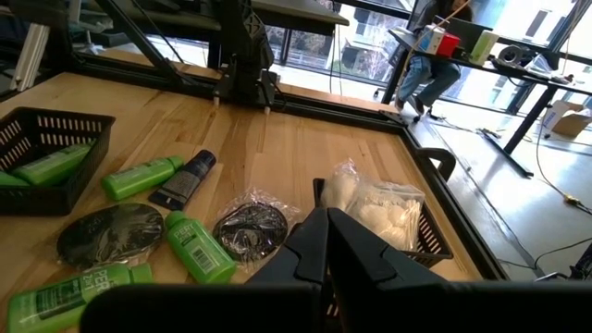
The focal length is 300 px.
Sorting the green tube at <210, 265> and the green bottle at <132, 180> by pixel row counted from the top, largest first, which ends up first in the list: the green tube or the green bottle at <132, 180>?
The green tube
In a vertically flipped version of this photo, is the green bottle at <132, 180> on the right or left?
Left
